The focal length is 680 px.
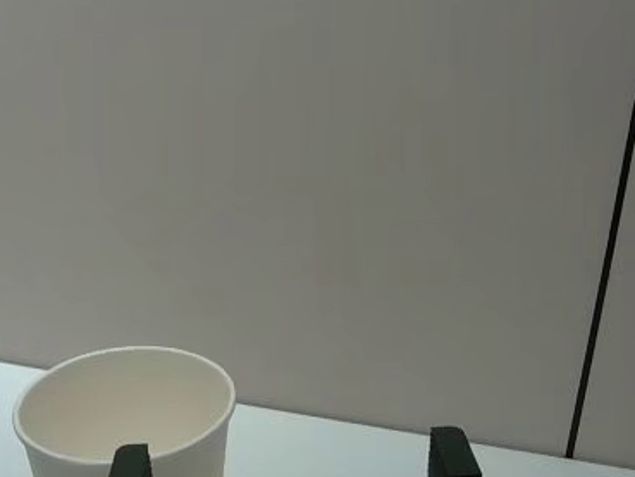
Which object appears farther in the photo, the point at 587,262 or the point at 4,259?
the point at 4,259

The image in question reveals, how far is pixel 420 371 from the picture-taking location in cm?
43.2

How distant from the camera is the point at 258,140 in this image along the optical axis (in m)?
0.406

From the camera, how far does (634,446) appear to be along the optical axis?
0.415m

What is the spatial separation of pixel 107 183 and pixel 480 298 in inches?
9.75

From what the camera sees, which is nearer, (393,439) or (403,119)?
(403,119)

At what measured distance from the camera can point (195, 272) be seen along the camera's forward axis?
448mm

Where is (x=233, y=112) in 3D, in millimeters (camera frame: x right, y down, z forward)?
(-50, -75, 403)

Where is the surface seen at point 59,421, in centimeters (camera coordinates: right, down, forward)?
(-11.2, 7.9, 28.5)

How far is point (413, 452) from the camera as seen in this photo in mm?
428

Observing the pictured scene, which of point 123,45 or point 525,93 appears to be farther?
point 123,45

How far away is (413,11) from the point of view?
14.19 inches

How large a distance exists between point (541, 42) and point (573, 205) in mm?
89

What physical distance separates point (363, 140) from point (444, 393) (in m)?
0.169

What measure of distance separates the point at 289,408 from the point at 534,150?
0.233 metres

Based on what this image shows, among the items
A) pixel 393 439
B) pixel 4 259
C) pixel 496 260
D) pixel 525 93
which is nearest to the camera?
pixel 525 93

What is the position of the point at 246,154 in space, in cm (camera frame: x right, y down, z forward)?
(-4.3, -5.1, 41.1)

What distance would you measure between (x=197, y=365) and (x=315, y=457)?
0.498ft

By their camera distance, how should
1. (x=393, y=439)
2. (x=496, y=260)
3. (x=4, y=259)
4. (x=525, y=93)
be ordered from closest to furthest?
(x=525, y=93) → (x=496, y=260) → (x=393, y=439) → (x=4, y=259)

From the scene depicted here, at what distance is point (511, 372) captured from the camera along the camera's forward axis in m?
0.417

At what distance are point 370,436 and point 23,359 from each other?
0.899 ft

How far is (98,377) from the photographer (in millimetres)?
300

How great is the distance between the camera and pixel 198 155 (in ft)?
1.373
